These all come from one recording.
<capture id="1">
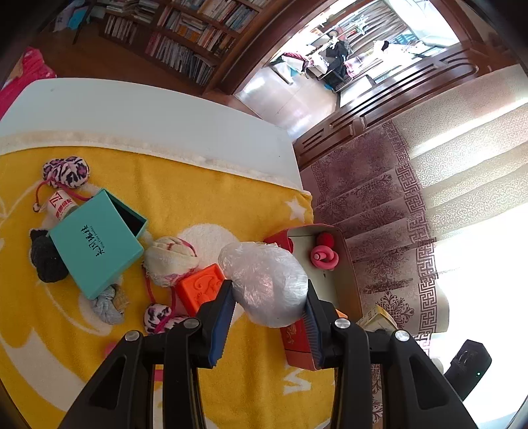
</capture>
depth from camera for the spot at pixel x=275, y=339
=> about 307 millimetres
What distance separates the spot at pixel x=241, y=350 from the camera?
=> about 265 millimetres
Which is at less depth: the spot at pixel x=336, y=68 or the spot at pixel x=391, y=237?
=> the spot at pixel x=391, y=237
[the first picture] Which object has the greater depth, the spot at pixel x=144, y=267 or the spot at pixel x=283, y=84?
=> the spot at pixel x=283, y=84
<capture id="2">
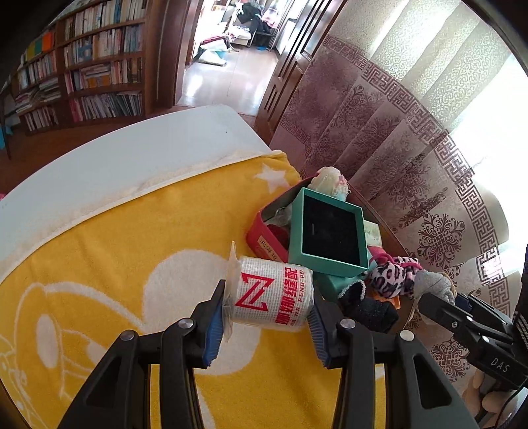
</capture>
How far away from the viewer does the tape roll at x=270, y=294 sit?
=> about 96 millimetres
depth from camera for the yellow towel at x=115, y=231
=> about 219 millimetres
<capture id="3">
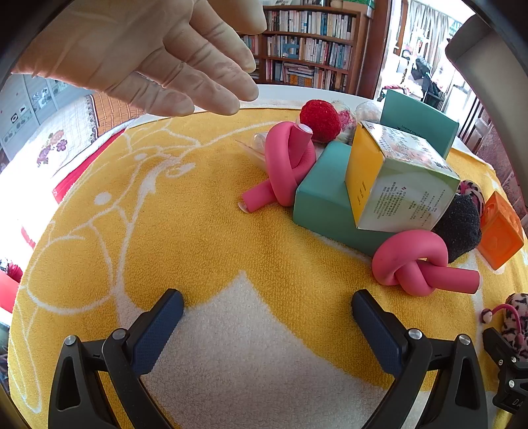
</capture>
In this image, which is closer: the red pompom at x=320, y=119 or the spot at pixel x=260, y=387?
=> the spot at pixel x=260, y=387
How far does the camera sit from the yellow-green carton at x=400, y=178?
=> about 69 millimetres
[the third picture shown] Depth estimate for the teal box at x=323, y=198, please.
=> about 106 millimetres
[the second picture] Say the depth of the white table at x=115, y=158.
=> about 275 millimetres
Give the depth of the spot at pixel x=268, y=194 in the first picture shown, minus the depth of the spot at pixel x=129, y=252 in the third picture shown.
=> 285 millimetres
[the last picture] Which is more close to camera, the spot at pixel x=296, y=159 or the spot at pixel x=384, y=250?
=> the spot at pixel x=384, y=250
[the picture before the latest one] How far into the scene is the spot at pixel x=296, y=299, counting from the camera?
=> about 96 millimetres
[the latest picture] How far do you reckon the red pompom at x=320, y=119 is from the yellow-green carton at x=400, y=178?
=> about 85 millimetres
